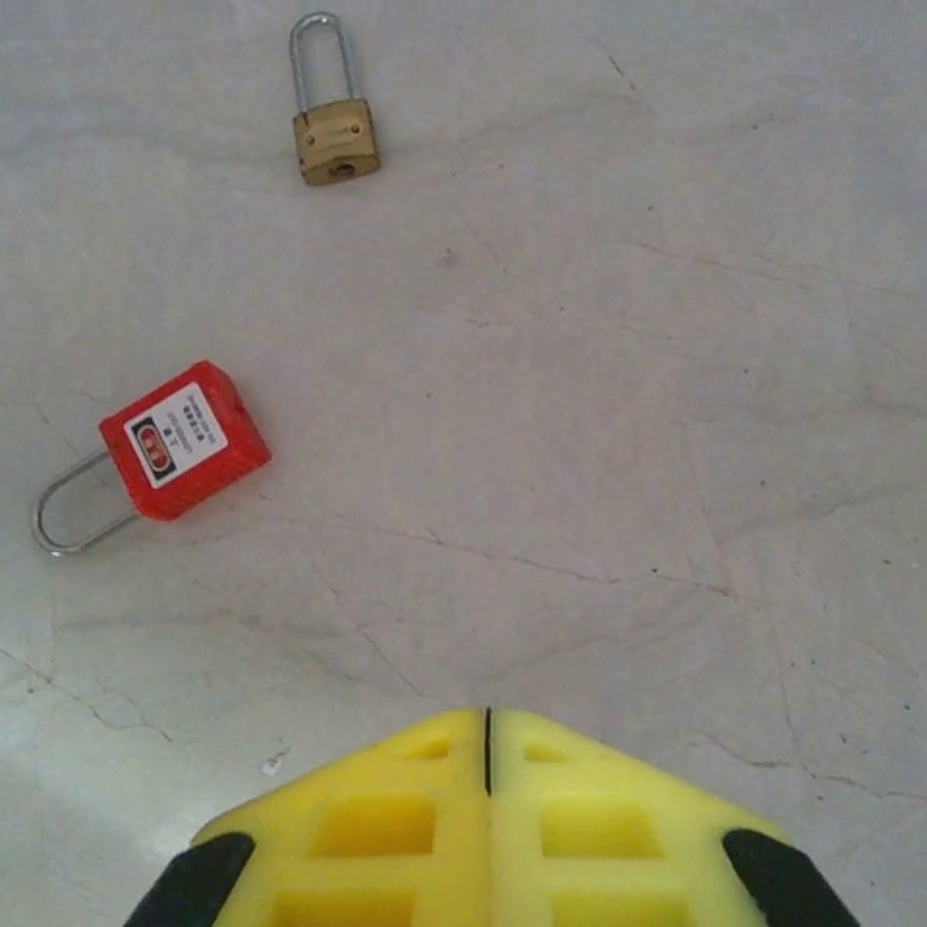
Q: Which way should a wrist camera swing, right or left, to re-center its view from the brass padlock at 335,134 to the red padlock at 184,443?
A: left
Q: Suppose you tipped the photo onto its side so its top edge faced right. Which of the red padlock at 184,443 or the brass padlock at 335,134 would sit nearer the left edge?
A: the red padlock
Q: Suppose wrapping paper unrolled sideways across the frame reached the brass padlock at 335,134 first and the red padlock at 184,443 second. Which edge, left or right, did it start at?
A: right
